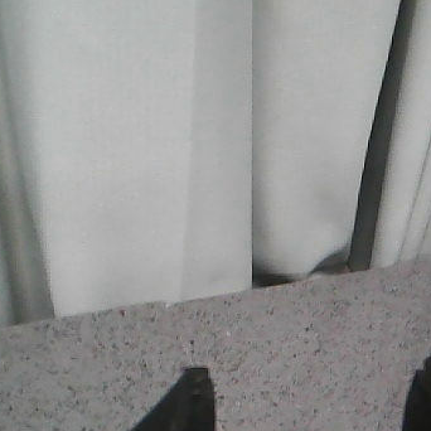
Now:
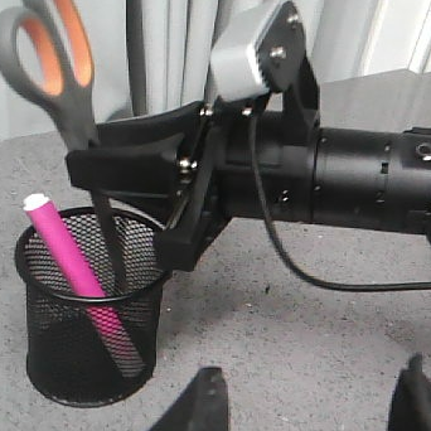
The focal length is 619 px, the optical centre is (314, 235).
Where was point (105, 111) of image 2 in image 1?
[315, 254]
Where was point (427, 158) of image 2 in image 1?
moved
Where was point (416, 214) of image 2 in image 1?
moved
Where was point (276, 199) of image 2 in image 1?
moved
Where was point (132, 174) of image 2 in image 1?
out of view
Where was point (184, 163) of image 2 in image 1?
out of view
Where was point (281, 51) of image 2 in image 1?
out of view
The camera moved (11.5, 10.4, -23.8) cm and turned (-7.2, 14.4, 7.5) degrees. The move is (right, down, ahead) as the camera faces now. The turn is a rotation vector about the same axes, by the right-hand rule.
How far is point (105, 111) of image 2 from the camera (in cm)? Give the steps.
Match in image 1: (315, 254)
Lens distortion: small
Corrected for the turn = (315, 254) rotated by (7.2, -14.4, -7.5) degrees = (153, 185)
Parallax in y = 185 - 111 = 74 px
Pixels from centre = 185 - 235 = -50 px
Depth = (focal length * move down - pixels from centre * move ahead) / parallax = (619 * 10.4 - (-50) * (-23.8)) / 74 = (6437.6 - 1190) / 74 = 5247.6 / 74 = 70.9 cm
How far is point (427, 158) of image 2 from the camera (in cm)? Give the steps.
Match in image 1: it moved, so can't triangulate
Estimated depth ~ 31.5 cm
